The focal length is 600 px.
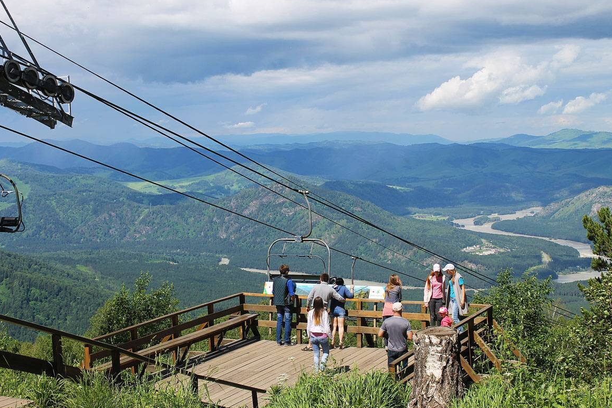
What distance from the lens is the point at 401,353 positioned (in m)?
11.4

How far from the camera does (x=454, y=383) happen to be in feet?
28.5

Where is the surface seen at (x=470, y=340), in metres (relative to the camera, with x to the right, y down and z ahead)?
(3.31, 2.73, 12.13)

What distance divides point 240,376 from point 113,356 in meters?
3.27

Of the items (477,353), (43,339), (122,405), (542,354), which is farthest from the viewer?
(43,339)

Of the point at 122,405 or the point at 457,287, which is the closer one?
the point at 122,405

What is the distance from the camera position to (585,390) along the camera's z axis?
7.73 metres

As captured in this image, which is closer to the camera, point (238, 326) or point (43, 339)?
point (238, 326)

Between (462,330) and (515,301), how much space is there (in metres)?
13.8

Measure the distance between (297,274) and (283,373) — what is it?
7.98 m

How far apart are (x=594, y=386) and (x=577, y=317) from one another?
1255 centimetres

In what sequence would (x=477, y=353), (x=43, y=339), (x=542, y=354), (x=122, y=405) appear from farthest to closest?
1. (x=43, y=339)
2. (x=542, y=354)
3. (x=477, y=353)
4. (x=122, y=405)

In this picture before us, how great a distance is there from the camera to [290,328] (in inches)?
600

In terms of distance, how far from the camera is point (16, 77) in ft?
32.2

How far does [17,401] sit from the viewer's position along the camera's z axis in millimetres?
8281

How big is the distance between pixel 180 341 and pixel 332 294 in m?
3.50

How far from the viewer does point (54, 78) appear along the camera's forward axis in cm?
1068

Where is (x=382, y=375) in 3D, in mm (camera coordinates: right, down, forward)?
(1169, 2611, 9211)

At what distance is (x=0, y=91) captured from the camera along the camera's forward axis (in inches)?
386

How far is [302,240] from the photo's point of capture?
1976 centimetres

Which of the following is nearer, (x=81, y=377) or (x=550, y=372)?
(x=81, y=377)

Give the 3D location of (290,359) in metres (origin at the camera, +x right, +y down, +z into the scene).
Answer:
(-0.36, 3.51, 13.63)

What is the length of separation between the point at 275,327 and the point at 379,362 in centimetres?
386
